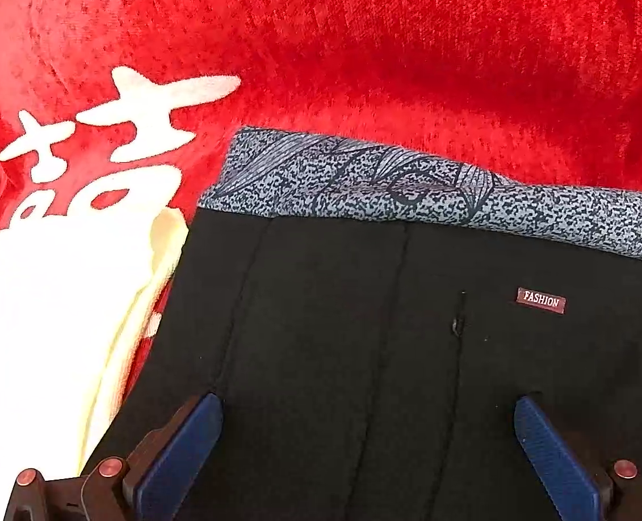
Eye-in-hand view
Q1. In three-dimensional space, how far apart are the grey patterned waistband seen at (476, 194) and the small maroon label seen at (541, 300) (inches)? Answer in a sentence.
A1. Going straight from the grey patterned waistband seen at (476, 194) to the small maroon label seen at (541, 300) covers 2.0 inches.

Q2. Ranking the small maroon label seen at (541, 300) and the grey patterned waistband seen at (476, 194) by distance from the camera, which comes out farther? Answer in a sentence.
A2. Of the two, the small maroon label seen at (541, 300) and the grey patterned waistband seen at (476, 194), the farther is the grey patterned waistband.

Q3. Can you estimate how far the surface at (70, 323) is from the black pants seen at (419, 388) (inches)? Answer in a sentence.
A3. The straight-line distance between the black pants seen at (419, 388) and the surface at (70, 323) is 7.0 inches.

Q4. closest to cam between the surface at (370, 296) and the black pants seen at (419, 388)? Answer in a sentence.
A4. Depth-wise, of the surface at (370, 296) and the black pants seen at (419, 388), the nearer is the black pants seen at (419, 388).

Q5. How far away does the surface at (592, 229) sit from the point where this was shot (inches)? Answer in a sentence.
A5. As far as I can tell, the surface at (592, 229) is 4.4 inches from the camera.

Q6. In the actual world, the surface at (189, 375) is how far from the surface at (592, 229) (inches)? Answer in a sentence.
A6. Measured in 3D, the distance from the surface at (189, 375) to the surface at (592, 229) is 6.9 inches.

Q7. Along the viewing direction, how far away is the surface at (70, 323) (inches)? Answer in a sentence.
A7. The surface at (70, 323) has a depth from the camera of 6.0 inches.

